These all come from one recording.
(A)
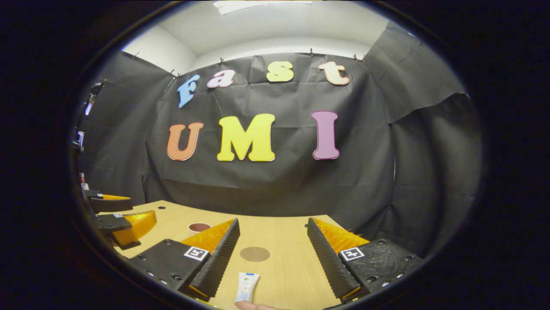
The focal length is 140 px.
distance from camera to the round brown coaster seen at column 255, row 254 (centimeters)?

The depth is 33.7 cm.

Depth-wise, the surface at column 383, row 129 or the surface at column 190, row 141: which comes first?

The surface at column 383, row 129 is in front.

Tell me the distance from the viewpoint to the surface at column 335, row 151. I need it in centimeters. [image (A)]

70.5 cm from the camera.

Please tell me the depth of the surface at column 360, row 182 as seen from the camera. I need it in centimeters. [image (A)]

The camera is 66.1 cm from the surface at column 360, row 182.

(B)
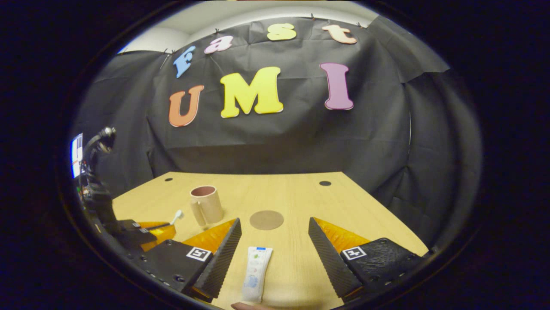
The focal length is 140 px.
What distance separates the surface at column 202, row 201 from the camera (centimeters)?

It's 29.3 cm away.

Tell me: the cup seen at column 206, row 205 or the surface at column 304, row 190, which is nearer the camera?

the cup seen at column 206, row 205

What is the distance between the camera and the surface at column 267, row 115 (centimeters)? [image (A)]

Close to 82.6 cm.

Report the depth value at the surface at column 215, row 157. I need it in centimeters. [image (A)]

That's 80.2 cm.

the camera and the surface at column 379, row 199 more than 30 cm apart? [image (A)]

Yes.

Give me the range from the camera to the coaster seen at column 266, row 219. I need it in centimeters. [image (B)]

Around 33.7 cm.

